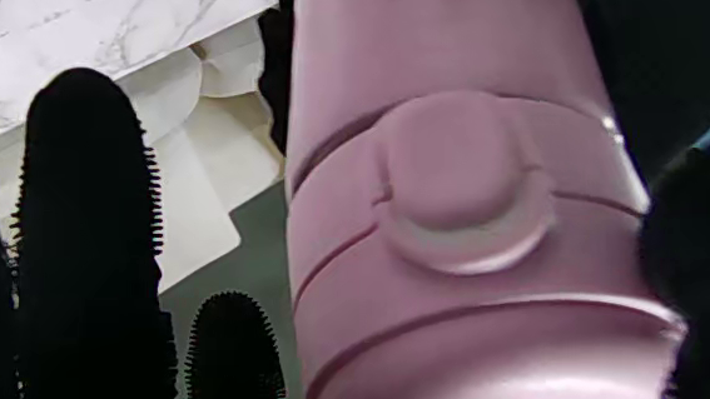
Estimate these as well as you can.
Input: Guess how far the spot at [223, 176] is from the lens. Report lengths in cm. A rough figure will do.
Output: Approximately 76 cm.
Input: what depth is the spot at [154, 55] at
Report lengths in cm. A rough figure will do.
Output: Looks like 56 cm.
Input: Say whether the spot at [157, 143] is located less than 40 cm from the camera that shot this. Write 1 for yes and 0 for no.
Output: 0
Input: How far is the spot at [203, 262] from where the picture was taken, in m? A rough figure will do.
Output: I'd say 0.72 m.
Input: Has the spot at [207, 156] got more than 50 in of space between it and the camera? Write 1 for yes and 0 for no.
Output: 0
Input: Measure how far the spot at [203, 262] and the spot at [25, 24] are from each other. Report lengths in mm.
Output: approx 392 mm
